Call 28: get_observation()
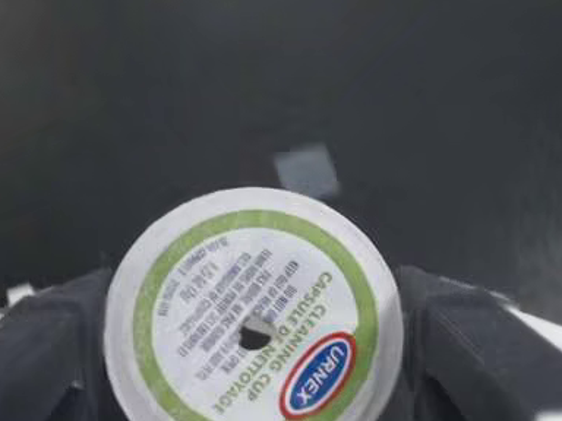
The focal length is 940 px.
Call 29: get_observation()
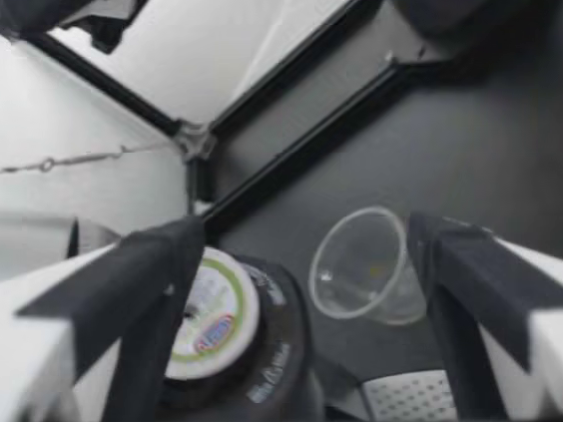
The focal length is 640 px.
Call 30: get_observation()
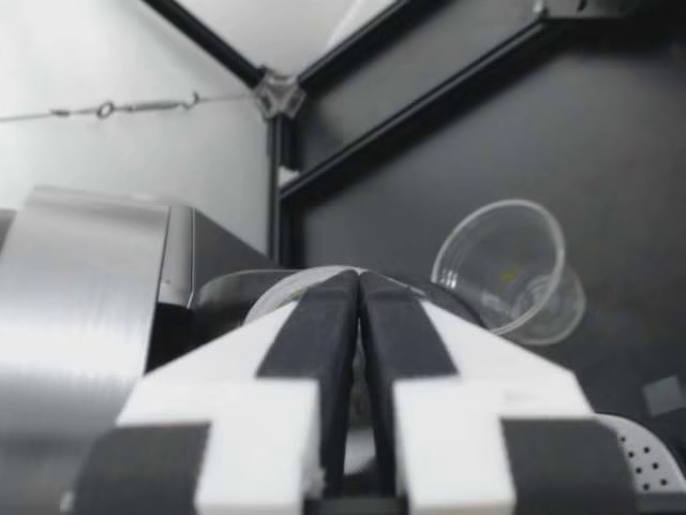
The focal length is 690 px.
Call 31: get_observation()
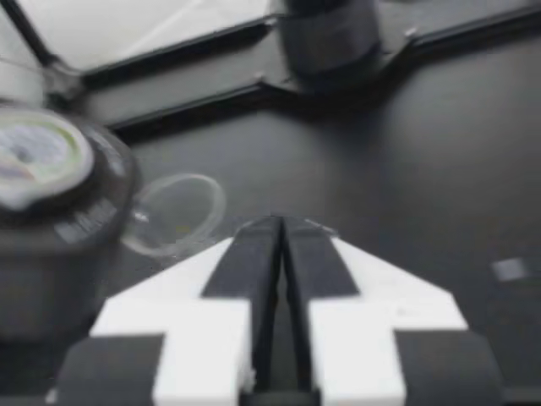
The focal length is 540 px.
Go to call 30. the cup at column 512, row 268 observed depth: 468 millimetres
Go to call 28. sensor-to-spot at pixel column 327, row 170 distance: 313 millimetres
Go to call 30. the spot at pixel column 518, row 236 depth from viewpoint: 448 millimetres
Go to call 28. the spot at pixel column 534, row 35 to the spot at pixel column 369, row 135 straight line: 67 millimetres
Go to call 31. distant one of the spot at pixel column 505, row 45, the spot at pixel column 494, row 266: The spot at pixel column 505, row 45
